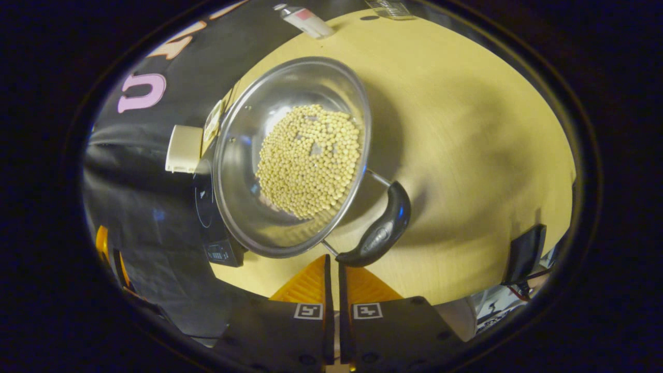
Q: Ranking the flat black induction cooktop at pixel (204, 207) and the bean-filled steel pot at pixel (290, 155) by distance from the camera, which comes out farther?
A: The flat black induction cooktop.
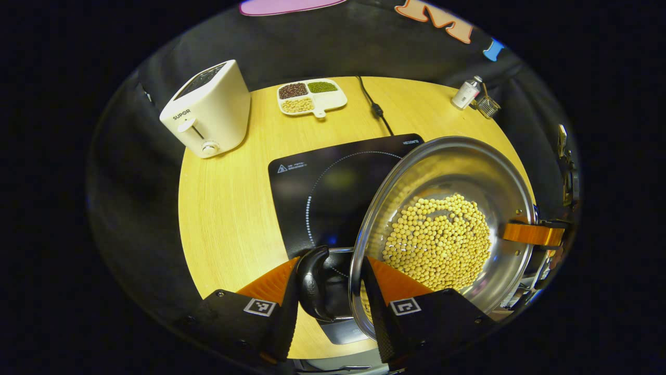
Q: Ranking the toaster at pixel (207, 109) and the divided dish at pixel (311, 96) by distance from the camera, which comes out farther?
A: The divided dish.
